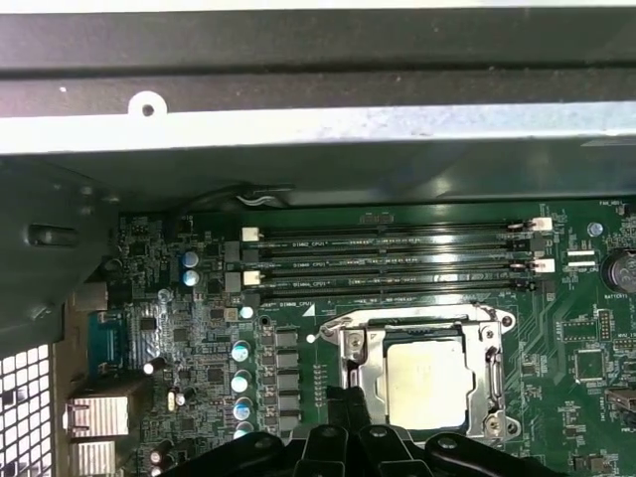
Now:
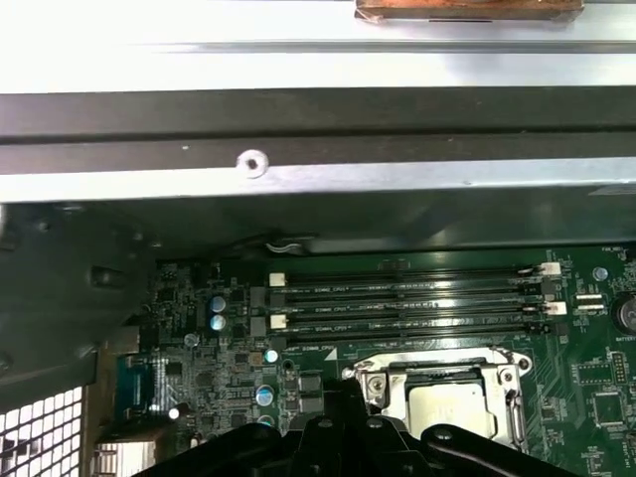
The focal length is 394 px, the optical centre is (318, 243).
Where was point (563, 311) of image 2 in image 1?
[551, 268]
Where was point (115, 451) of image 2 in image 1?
[88, 406]
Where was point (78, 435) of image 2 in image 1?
[47, 391]
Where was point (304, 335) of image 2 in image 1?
[281, 291]
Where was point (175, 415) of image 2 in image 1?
[150, 370]
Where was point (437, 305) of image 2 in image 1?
[421, 261]
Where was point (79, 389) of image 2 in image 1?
[44, 346]
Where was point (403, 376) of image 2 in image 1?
[382, 332]
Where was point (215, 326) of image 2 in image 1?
[188, 282]
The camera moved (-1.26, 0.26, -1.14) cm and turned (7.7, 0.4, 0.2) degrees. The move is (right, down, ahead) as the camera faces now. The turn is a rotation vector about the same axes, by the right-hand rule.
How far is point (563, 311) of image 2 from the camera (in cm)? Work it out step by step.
In image 1: (551, 268)
Lens distortion: small
Corrected for the turn = (551, 268) rotated by (-7.7, -0.4, -0.2) degrees = (552, 321)
Parallax in x = 552 − 563 = -11 px
Pixels from centre = 552 − 318 = 234 px
Depth = (focal length × move right − pixels from centre × move ahead) / parallax = (394 × (-1.26) − 234 × (-1.14)) / (-11) = (-496.44 − (-266.76)) / (-11) = -229.68 / (-11) = 20.9 cm
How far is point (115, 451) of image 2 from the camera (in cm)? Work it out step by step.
In image 1: (88, 406)
Lens distortion: small
Corrected for the turn = (88, 406) rotated by (-7.7, -0.4, -0.2) degrees = (69, 474)
Parallax in x = 69 − 115 = -46 px
Pixels from centre = 69 − 318 = -249 px
Depth = (focal length × move right − pixels from centre × move ahead) / parallax = (394 × (-1.26) − (-249) × (-1.14)) / (-46) = (-496.44 − 283.86) / (-46) = -780.3 / (-46) = 17.0 cm
